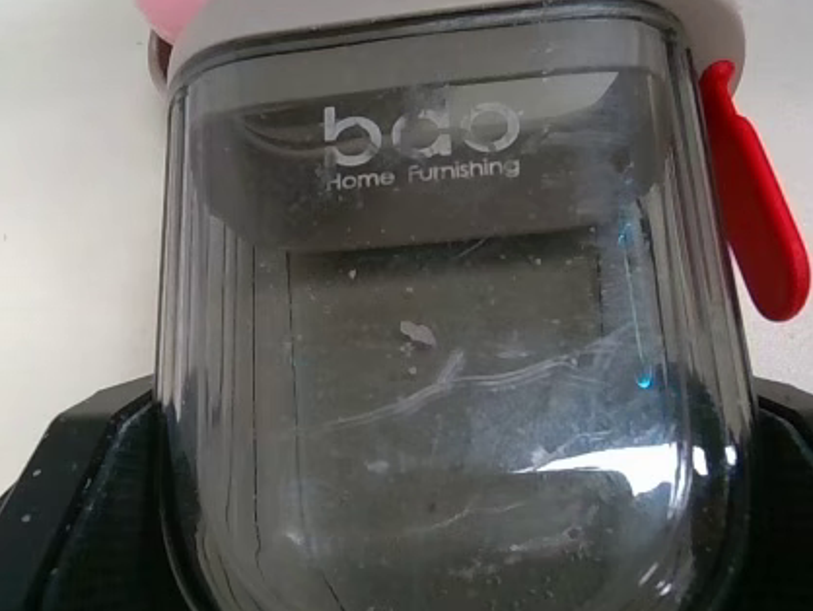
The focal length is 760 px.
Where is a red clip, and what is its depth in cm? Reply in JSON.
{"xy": [753, 205], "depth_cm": 9.1}
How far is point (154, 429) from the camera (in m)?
0.09
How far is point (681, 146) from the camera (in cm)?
8.5
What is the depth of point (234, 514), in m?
0.08
